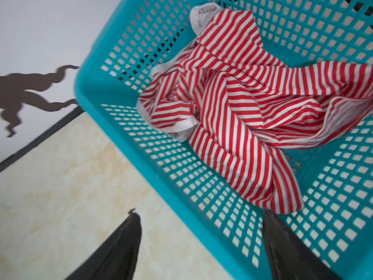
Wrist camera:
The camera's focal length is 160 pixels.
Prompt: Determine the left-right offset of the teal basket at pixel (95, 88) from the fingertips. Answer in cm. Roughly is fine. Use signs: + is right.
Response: -15

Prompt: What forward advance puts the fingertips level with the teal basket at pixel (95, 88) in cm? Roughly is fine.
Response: 17

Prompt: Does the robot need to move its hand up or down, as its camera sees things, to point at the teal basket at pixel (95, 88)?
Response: up

